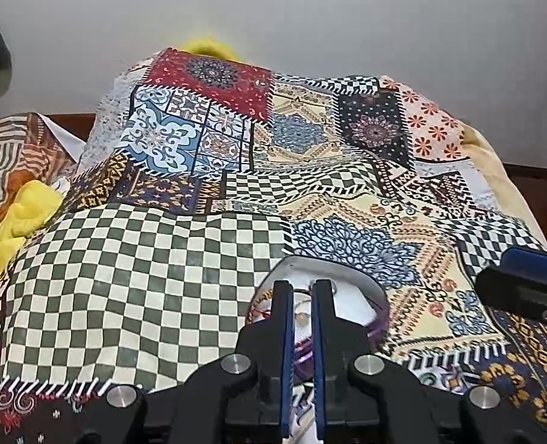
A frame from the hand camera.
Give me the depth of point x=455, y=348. That's 24.1 centimeters.
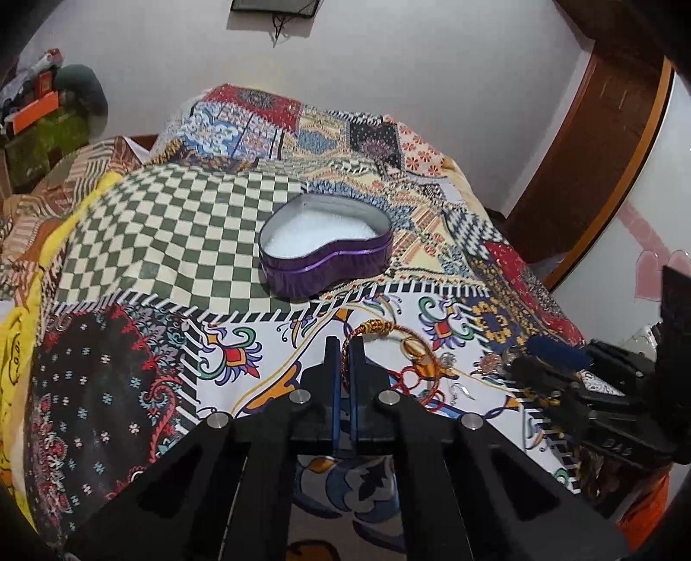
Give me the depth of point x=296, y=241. That's 19.0 centimeters.
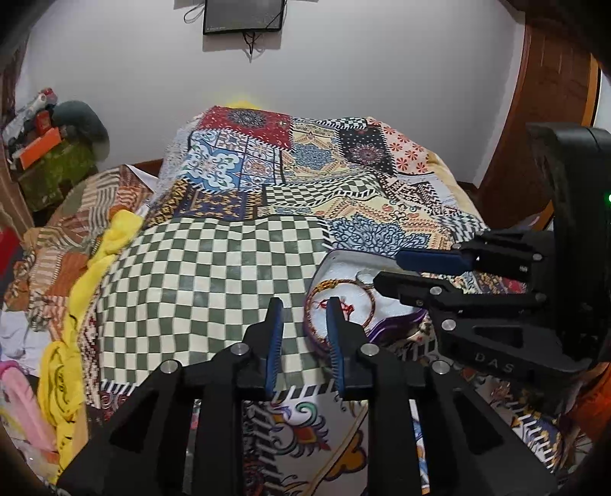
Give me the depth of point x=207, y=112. That's 53.3 centimeters.
